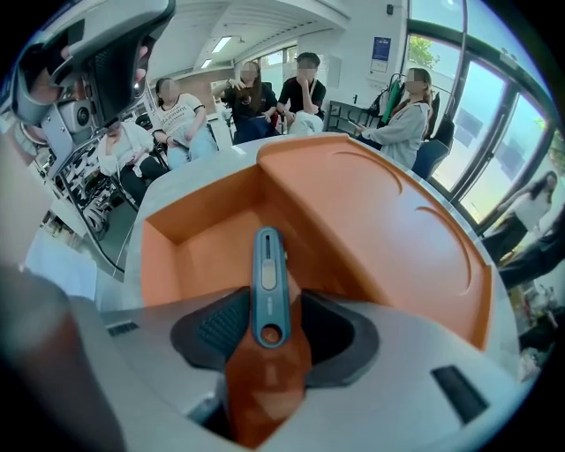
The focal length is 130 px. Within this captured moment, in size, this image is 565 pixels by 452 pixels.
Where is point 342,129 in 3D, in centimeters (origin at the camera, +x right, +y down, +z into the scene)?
(102.3, -151.8, 178.7)

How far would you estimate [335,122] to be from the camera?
1813 mm

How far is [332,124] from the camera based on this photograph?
6.171 feet

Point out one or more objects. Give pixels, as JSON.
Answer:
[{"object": "blue-grey utility knife", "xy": [267, 273]}]

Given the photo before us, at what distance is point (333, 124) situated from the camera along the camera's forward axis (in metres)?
1.86

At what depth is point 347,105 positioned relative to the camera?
1462 millimetres

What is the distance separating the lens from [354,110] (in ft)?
4.75

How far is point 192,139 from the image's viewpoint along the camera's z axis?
79.8 centimetres

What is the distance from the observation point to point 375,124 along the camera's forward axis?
4.504 ft

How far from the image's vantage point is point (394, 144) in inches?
24.78
